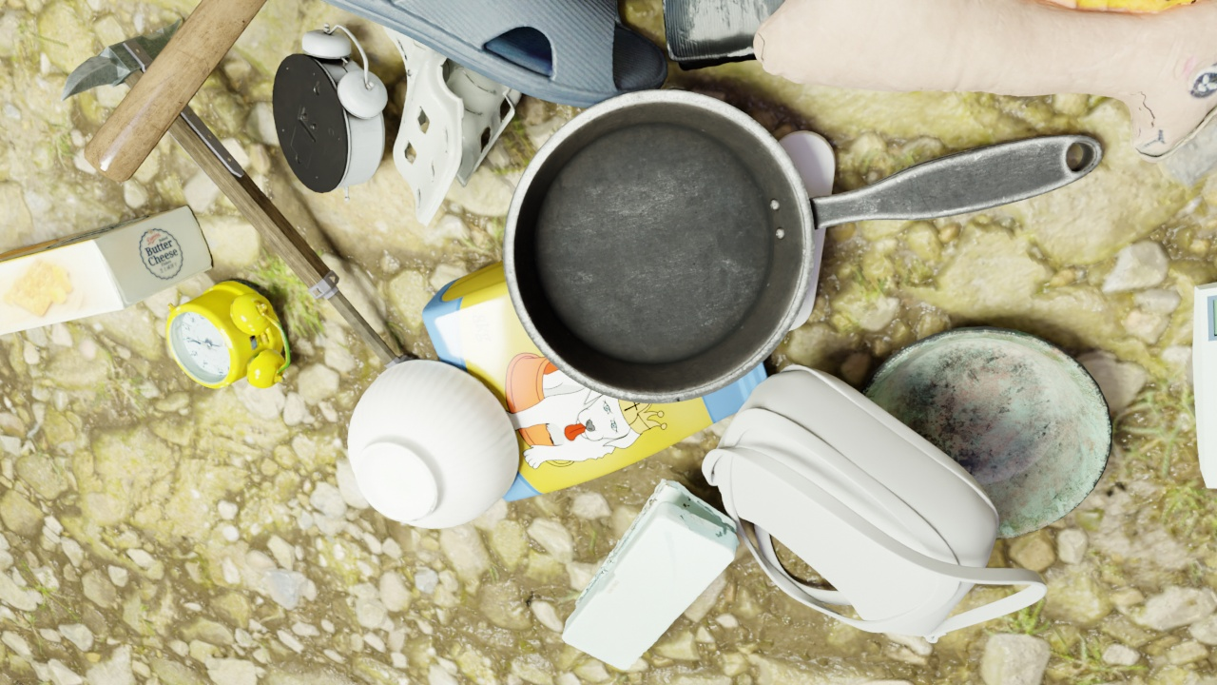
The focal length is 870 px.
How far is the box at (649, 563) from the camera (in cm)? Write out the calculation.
Edge pixels: (708, 503), (598, 659)
Actual span ≈ 15.0 cm
Span in pixels = √((708 - 598)² + (659 - 503)²) = 191 px
Depth = focal length × actual span / span in pixels = 870 × 15.0 / 191 = 68.3 cm
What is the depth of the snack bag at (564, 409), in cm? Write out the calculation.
Edge pixels: (505, 498), (766, 374)
Actual span ≈ 20.4 cm
Span in pixels = √((766 - 505)² + (498 - 374)²) = 289 px
Depth = focal length × actual span / span in pixels = 870 × 20.4 / 289 = 61.4 cm
